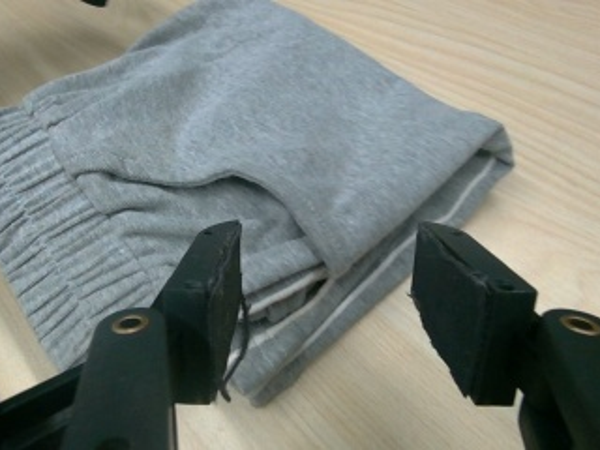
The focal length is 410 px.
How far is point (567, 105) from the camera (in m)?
0.216
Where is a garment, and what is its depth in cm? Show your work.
Location: (252, 120)
Edges: (13, 293), (454, 108)
Span in pixels = sqrt((454 - 13)^2 + (293 - 108)^2) = 478 px
Physical span ≈ 20.6 cm
Depth = focal length * physical span / span in pixels = 410 * 20.6 / 478 = 17.7 cm
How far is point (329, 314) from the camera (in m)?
0.160
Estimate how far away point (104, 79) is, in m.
0.223
